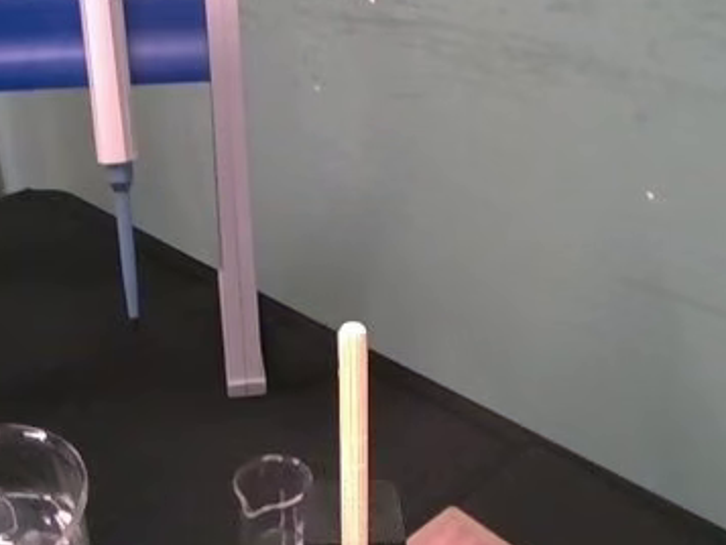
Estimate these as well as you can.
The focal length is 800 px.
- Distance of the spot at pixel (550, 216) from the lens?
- It's roughly 0.781m from the lens.
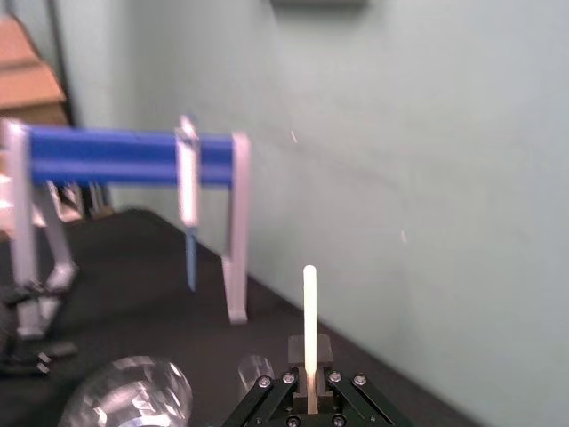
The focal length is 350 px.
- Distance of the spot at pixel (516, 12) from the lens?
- It's roughly 0.515m from the lens.
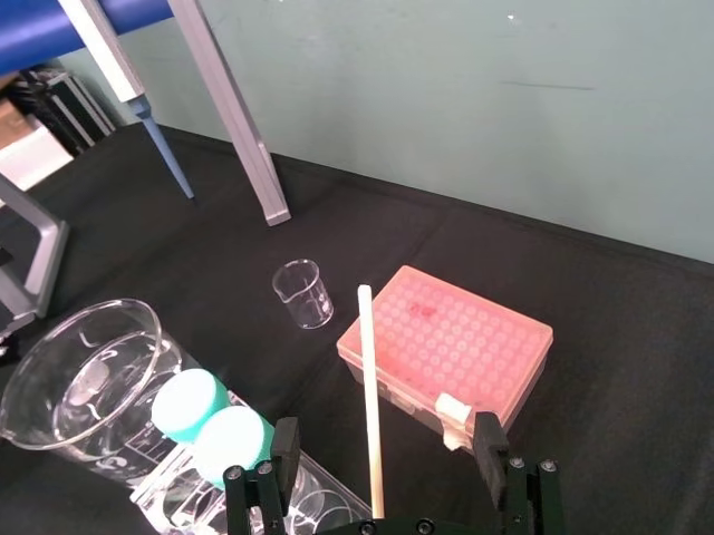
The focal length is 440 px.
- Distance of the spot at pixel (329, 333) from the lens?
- It's roughly 0.374m from the lens.
